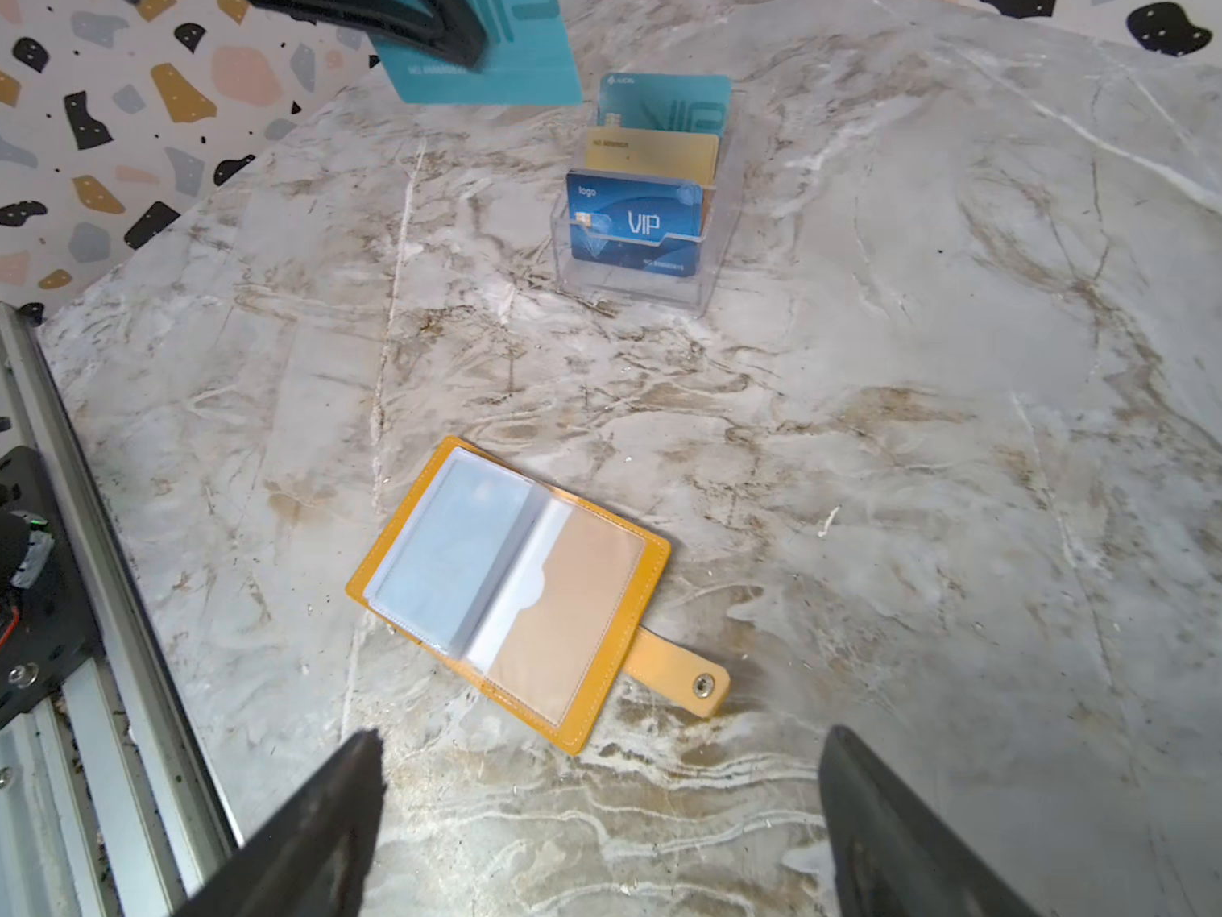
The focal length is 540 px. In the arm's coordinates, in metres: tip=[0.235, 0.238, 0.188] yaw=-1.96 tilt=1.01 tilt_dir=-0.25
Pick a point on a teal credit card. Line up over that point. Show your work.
Teal credit card: pixel (674, 103)
Where the gripper would land: (679, 773)
Error right in the image ≈ 0.031 m
Error up in the image ≈ 0.346 m
Image right, in the arm's axes = (cos(yaw), sin(yaw)) = (cos(-1.96), sin(-1.96)) = (-0.379, -0.925)
Image up, in the arm's axes = (-sin(yaw), cos(yaw)) = (0.925, -0.379)
Move = error right × image right + error up × image up = 0.031 × (-0.379, -0.925) + 0.346 × (0.925, -0.379) = (0.308, -0.160) m
Target = tip + move = (0.235, 0.238) + (0.308, -0.160) = (0.543, 0.078) m
Distance to move = √(0.308² + (-0.160)²) = 0.347 m
Lined up before the move (within 0.02 m)? 0.347 ≥ 0.02, so no
